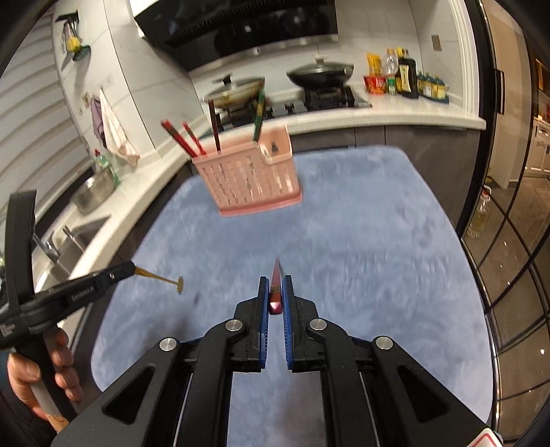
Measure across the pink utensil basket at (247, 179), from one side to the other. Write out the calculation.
Physical span ≈ 16.1 cm
Edges: (239, 136), (253, 212)
Span in pixels = √((253 − 239)² + (212 − 136)²) = 77 px
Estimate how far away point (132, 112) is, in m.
0.652
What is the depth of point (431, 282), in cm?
23.3
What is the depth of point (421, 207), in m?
0.331
